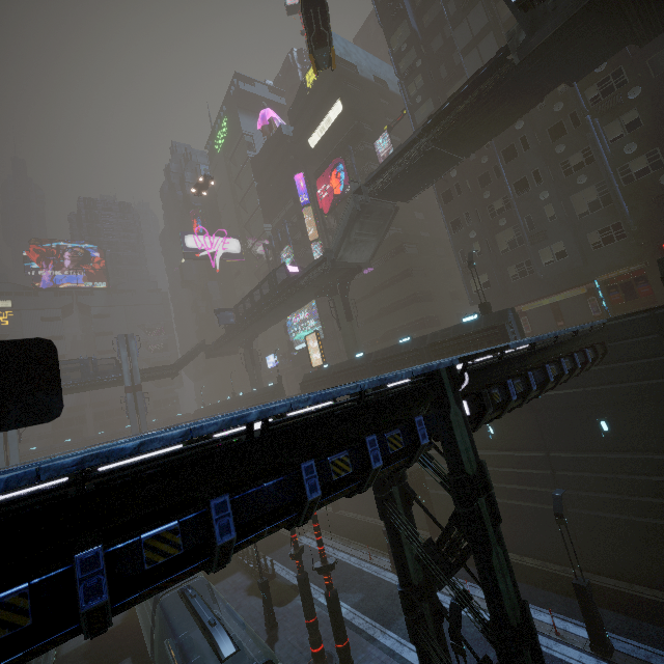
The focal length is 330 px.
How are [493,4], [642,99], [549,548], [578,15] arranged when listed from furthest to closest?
[493,4] > [642,99] > [549,548] > [578,15]

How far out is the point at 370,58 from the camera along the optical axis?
48.1m

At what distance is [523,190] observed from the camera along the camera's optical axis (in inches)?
1041

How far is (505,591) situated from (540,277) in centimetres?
2489

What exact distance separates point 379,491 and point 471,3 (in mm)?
38622

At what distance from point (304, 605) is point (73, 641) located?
21.5 m

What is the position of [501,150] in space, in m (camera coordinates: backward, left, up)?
(-27.39, -13.99, 14.94)

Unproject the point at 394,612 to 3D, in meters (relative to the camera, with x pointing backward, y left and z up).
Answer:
(-17.36, -3.28, -14.67)

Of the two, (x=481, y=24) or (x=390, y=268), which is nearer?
(x=481, y=24)

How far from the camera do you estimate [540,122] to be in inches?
1034

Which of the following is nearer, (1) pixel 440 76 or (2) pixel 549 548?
(2) pixel 549 548

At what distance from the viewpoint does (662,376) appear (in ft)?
45.8

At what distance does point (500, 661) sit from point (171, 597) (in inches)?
591

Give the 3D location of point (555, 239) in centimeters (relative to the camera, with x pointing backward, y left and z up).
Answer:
(-2492, -1678, 697)

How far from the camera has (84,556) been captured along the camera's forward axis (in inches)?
131

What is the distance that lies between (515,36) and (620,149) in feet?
35.9

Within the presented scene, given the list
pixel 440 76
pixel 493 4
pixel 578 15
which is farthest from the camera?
pixel 440 76

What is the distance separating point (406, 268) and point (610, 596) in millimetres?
30835

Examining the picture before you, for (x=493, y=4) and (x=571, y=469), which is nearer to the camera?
(x=571, y=469)

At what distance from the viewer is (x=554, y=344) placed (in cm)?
1114

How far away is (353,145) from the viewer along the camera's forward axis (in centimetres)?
4275

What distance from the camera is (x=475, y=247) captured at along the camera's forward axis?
29.9 metres

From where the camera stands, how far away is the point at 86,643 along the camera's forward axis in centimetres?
2320
